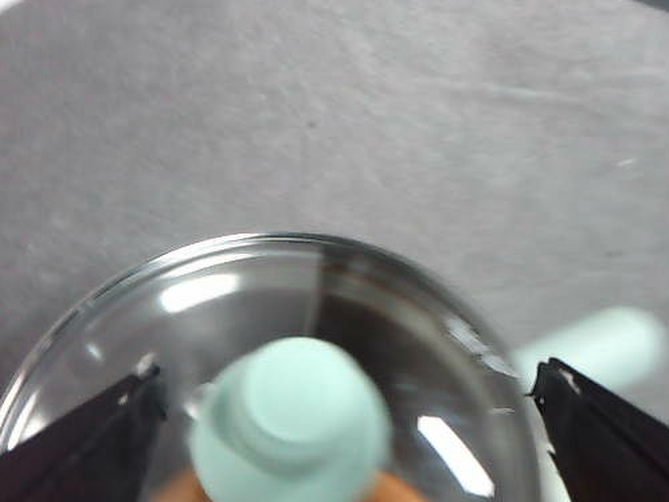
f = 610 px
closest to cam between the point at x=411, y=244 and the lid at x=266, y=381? The lid at x=266, y=381
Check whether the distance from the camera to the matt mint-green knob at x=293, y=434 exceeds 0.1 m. Yes
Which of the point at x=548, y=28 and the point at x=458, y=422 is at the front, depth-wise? The point at x=458, y=422
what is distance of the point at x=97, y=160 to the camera 0.43 m
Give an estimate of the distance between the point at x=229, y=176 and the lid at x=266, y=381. 0.31 m
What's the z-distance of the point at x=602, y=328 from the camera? 0.39 m
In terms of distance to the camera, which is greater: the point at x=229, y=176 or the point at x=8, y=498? The point at x=229, y=176
